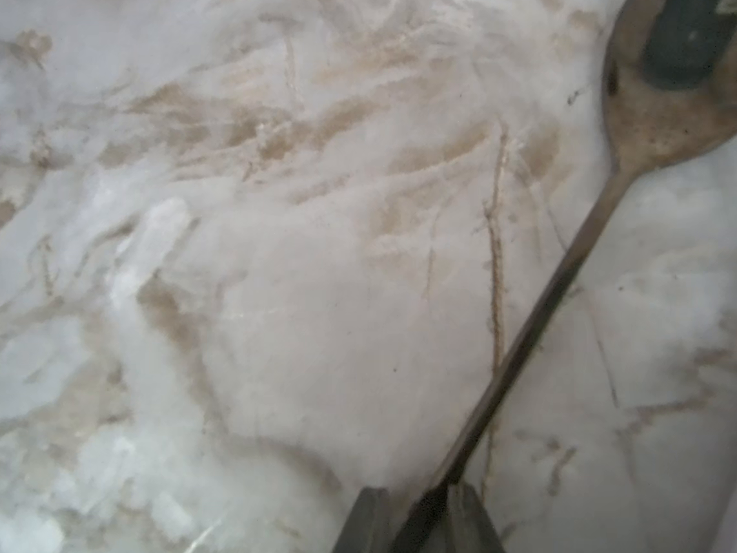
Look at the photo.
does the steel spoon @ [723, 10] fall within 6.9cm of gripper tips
Nope
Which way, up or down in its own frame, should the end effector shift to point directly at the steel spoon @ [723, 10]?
Up
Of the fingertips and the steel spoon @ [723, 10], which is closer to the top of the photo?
The steel spoon @ [723, 10]
